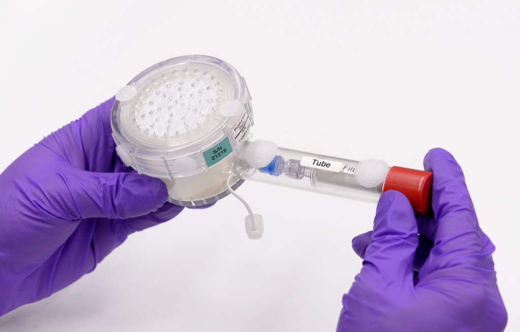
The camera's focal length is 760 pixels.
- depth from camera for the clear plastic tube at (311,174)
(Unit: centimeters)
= 47.1
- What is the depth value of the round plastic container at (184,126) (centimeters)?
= 45.9
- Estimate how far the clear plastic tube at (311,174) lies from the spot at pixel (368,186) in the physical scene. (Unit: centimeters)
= 3.9
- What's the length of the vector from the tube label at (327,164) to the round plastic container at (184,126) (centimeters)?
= 9.0
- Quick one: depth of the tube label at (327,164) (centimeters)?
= 46.0
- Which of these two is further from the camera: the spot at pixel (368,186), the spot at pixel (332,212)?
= spot at pixel (332,212)
